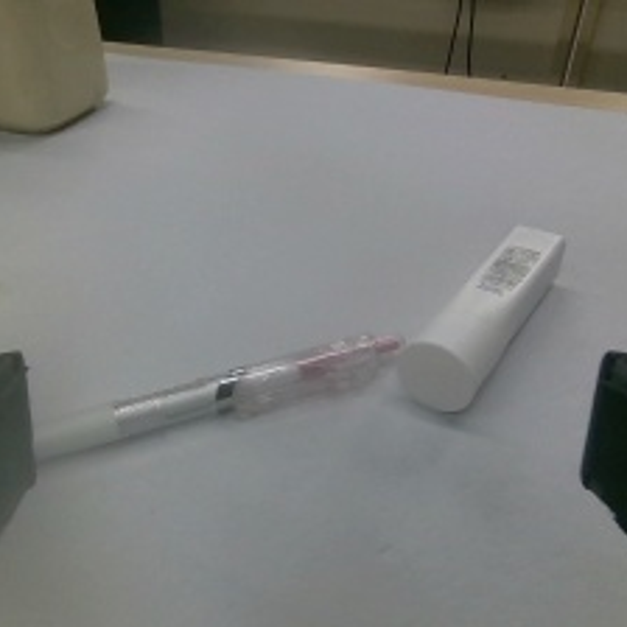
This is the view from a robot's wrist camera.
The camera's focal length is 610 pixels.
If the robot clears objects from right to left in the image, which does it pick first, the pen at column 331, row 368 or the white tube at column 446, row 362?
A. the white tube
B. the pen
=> A. the white tube
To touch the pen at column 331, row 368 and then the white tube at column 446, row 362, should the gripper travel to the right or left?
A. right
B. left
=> A. right
